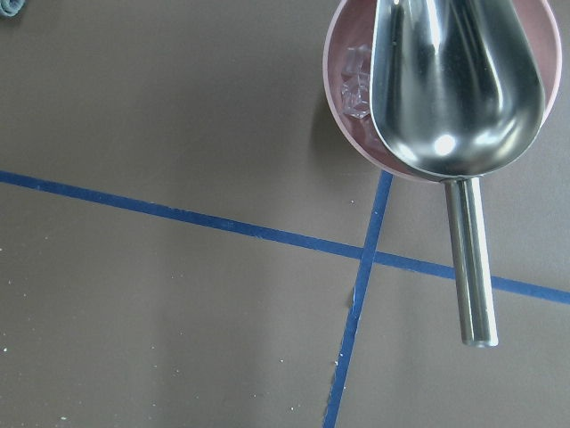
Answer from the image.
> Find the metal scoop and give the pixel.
column 445, row 89
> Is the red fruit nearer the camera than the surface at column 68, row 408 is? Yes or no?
There isn't a red fruit in this view.
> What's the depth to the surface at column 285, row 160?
~34.1 cm.
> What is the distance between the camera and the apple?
I'd need a view that shows the apple, and this one doesn't.
